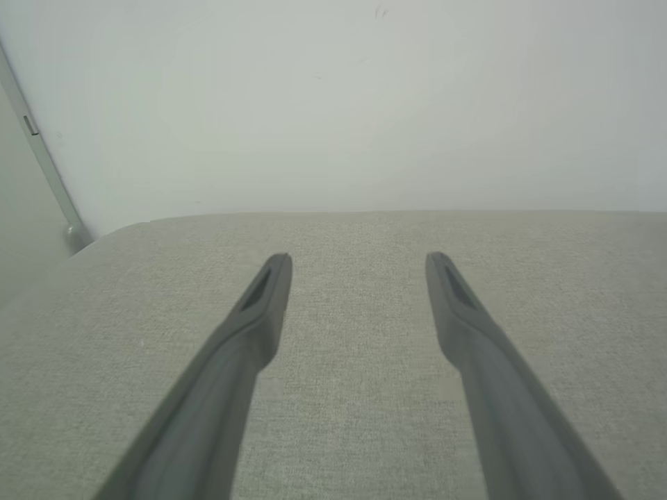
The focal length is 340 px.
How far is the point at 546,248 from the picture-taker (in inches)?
13.59

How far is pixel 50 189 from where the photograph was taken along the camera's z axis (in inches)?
28.31

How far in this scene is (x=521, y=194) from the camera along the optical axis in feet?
2.026

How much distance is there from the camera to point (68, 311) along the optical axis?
13.28 inches

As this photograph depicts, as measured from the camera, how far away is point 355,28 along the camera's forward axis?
1.701 ft

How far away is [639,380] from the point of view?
0.204 metres

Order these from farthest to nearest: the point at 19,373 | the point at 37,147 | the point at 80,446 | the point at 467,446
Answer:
1. the point at 37,147
2. the point at 19,373
3. the point at 80,446
4. the point at 467,446

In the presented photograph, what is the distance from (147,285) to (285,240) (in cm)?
14.6

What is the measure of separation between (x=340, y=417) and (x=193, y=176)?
612 millimetres

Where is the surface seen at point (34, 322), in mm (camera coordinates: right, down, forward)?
(-272, 66, 331)

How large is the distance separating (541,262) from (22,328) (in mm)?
495

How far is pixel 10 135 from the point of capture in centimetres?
63.5

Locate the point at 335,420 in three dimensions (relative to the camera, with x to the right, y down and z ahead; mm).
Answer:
(2, 105, 212)

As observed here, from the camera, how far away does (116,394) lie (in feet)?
0.809

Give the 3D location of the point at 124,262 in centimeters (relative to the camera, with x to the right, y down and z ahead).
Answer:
(-23.4, 1.3, 40.7)

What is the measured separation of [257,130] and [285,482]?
1.869 ft

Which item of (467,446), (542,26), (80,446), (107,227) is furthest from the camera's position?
(107,227)

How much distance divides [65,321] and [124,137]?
1.552ft

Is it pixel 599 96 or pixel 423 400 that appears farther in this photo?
pixel 599 96

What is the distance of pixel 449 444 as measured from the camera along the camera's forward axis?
0.631 ft

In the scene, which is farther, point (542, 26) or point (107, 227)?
point (107, 227)

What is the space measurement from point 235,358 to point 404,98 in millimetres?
580

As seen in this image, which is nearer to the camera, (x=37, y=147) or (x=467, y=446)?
(x=467, y=446)
